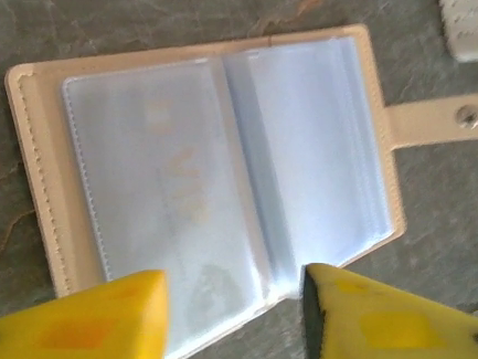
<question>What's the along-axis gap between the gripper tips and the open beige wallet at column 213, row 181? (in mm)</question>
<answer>59</answer>
